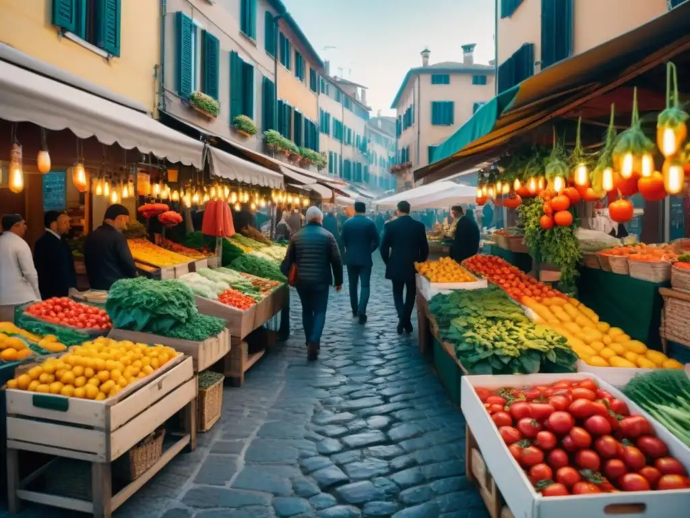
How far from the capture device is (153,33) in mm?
10320

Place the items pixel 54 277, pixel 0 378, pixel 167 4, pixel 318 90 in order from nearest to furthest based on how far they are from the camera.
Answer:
pixel 0 378, pixel 54 277, pixel 167 4, pixel 318 90

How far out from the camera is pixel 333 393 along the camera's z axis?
583cm

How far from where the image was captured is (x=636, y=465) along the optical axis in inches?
107

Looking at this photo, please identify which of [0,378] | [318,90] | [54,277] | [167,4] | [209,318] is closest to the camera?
[0,378]

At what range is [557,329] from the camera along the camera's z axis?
16.4ft

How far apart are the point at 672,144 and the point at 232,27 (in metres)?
13.5

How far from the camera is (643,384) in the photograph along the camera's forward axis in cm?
365

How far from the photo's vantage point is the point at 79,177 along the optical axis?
5320 mm

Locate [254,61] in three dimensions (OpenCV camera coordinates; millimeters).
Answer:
(-2767, -6017, 16406)

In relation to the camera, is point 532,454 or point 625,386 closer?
point 532,454

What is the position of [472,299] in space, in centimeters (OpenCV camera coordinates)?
(140, 44, 590)

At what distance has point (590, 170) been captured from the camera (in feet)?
17.3

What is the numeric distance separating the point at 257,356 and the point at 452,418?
275cm

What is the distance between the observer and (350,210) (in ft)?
61.0

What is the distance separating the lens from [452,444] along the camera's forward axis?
451cm

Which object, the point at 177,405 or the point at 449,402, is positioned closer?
the point at 177,405

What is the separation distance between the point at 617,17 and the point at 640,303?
6050mm

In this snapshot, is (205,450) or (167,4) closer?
(205,450)

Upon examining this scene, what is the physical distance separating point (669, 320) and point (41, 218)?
32.3 feet

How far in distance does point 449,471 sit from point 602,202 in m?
8.21

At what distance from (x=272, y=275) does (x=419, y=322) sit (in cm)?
264

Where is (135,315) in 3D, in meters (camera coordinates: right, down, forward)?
(-1.86, 0.50, 4.79)
